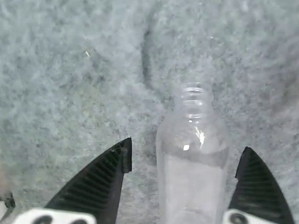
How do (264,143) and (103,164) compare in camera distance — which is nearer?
(103,164)

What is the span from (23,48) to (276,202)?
14.9 cm

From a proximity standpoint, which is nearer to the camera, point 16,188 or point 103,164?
point 103,164

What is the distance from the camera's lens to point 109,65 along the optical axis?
129 mm

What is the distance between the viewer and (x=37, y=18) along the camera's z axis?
11.9cm

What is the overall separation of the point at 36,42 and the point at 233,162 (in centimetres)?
14.7

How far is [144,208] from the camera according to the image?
180 millimetres

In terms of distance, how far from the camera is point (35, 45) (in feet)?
0.413

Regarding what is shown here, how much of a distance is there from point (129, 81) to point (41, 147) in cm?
8.2

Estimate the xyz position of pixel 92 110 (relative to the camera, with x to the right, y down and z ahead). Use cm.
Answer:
(-3.8, -0.1, 14.2)

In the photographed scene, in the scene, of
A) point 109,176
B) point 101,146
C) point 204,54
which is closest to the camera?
point 109,176

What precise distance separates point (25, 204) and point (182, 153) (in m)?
0.139

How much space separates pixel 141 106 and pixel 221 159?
0.218 ft

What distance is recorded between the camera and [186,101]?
13.7 centimetres

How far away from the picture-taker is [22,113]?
14.5 centimetres

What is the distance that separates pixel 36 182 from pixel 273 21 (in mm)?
195

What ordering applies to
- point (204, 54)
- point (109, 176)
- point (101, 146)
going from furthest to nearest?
point (101, 146), point (204, 54), point (109, 176)

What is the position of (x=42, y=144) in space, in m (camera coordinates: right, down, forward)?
(-0.076, 0.024, 0.156)

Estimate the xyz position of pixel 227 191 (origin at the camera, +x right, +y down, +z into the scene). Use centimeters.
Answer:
(5.6, 5.8, 15.4)

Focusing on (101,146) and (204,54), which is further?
(101,146)

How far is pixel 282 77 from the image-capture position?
0.127 metres

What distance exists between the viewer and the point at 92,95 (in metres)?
0.138

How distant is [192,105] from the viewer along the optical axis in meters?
0.138
